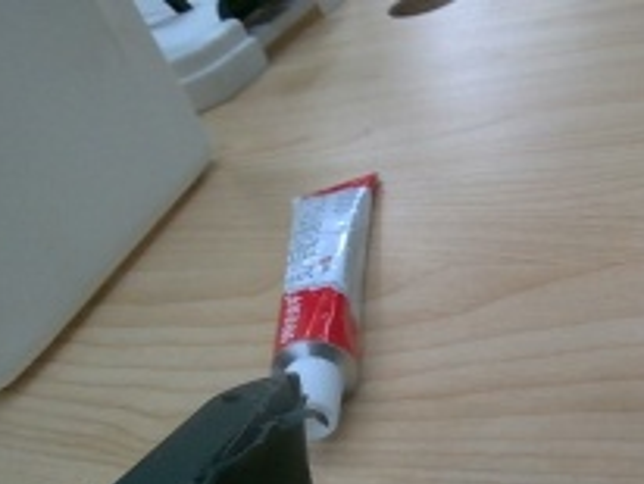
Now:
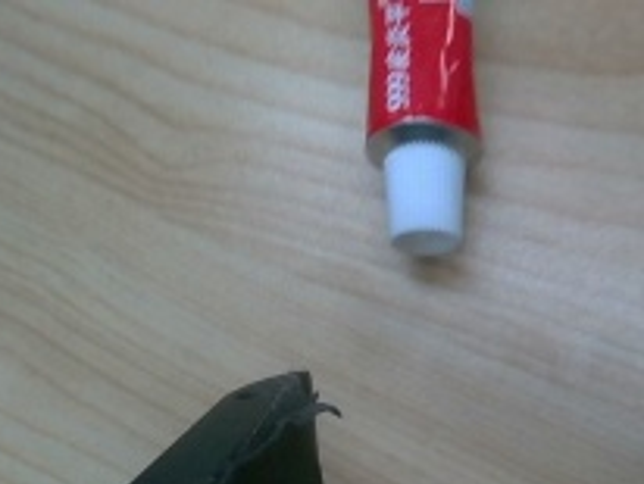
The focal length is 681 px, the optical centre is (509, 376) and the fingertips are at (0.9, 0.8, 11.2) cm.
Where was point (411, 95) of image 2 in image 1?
[297, 331]
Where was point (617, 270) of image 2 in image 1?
[470, 421]
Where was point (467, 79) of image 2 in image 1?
[343, 324]
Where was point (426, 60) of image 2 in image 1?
[310, 314]
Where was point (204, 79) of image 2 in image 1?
[186, 389]
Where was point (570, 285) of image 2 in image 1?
[433, 440]
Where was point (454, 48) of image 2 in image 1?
[330, 306]
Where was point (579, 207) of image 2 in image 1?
[438, 391]
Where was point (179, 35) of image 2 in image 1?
[175, 371]
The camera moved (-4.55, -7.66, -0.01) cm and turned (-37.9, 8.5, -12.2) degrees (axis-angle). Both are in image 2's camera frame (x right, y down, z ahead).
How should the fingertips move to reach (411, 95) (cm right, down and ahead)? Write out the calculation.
Match in image 1: (297, 331)
Lens distortion: small
Corrected for the turn = (297, 331) rotated by (37.9, -8.5, 12.2) degrees = (153, -347)
Shift in y = -347 - 95 = -442 px
Pixels from centre = -347 - 376 = -723 px
Depth = (focal length * move down - pixels from centre * move ahead) / shift = (681 * (-7.66) - (-723) * (-0.01)) / (-442) = (-5216.46 - 7.23) / (-442) = -5223.69 / (-442) = 11.8 cm
Right of the camera = (x - centre x) * depth / focal length = (411 - 509) * 11.8 / 681 = -1.7 cm
Down from the camera = (y - centre y) * depth / focal length = (95 - 376) * 11.8 / 681 = -4.9 cm
Offset = (right, down, depth) - fingertips = (-1.7, -4.9, 11.8) - (0.9, 0.8, 11.2) = (-2.6, -5.7, 0.6) cm
Between the fingers? no
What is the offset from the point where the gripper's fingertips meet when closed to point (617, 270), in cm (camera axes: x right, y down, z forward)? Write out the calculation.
Match in image 1: (470, 421)
Lens distortion: small
Corrected for the turn = (470, 421) rotated by (37.9, -8.5, 12.2) degrees = (391, -113)
Shift in y = -113 - 270 = -383 px
Pixels from centre = -113 - 376 = -489 px
Depth = (focal length * move down - pixels from centre * move ahead) / shift = (681 * (-7.66) - (-489) * (-0.01)) / (-383) = (-5216.46 - 4.89) / (-383) = -5221.35 / (-383) = 13.6 cm
Right of the camera = (x - centre x) * depth / focal length = (617 - 509) * 13.6 / 681 = 2.2 cm
Down from the camera = (y - centre y) * depth / focal length = (270 - 376) * 13.6 / 681 = -2.1 cm
Offset = (right, down, depth) - fingertips = (2.2, -2.1, 13.6) - (0.9, 0.8, 11.2) = (1.3, -2.9, 2.4) cm
Between the fingers? no
